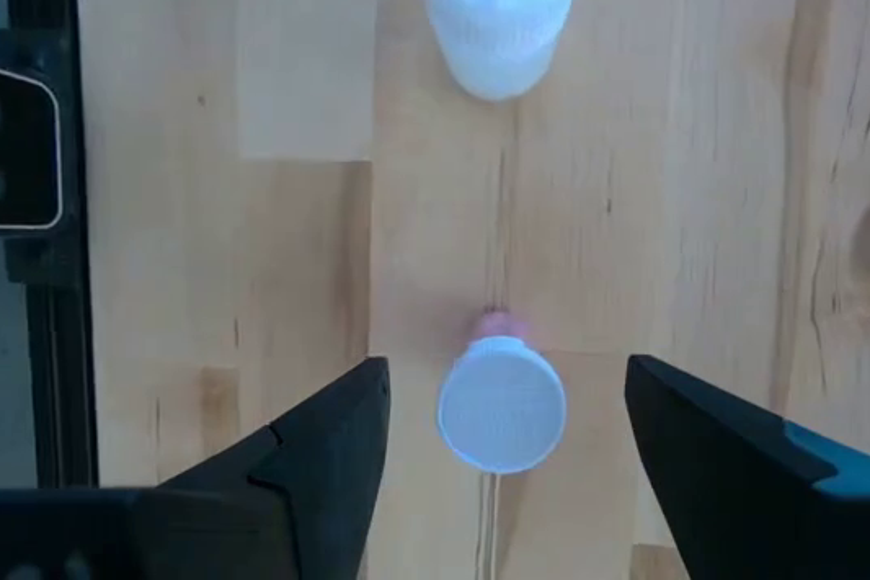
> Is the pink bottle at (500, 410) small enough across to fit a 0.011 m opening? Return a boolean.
false
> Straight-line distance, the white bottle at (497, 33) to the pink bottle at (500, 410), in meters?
0.075 m
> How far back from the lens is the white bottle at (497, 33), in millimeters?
105 mm
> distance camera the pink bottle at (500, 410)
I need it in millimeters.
106 mm
